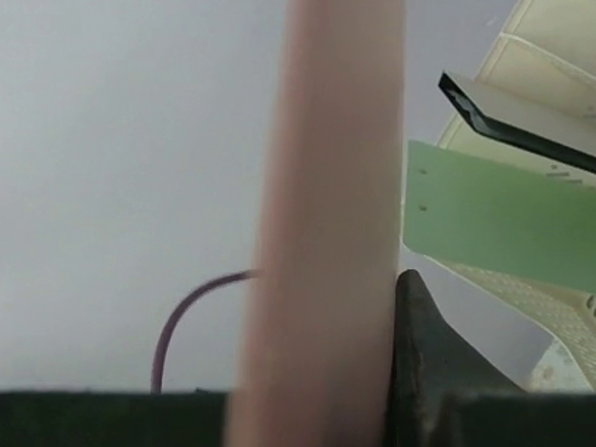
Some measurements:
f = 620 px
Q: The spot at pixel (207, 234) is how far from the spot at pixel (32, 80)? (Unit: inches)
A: 10.7 in.
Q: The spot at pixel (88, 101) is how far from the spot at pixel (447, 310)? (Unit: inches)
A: 20.8 in.
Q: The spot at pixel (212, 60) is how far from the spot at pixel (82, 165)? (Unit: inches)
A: 8.2 in.
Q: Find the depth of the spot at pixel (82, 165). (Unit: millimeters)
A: 809 mm.
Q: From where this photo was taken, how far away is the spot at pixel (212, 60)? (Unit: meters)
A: 0.758 m.
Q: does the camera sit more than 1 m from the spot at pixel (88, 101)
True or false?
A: False.
